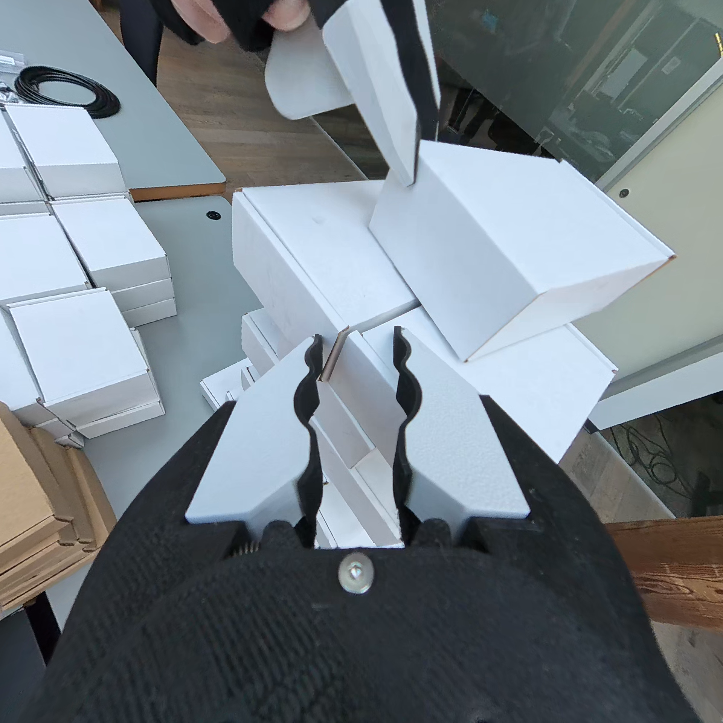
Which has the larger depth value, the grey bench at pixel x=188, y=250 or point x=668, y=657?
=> point x=668, y=657
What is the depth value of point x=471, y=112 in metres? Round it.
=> 1.98
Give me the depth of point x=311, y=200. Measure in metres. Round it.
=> 0.18
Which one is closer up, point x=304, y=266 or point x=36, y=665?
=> point x=304, y=266
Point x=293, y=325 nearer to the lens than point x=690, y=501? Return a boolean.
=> true
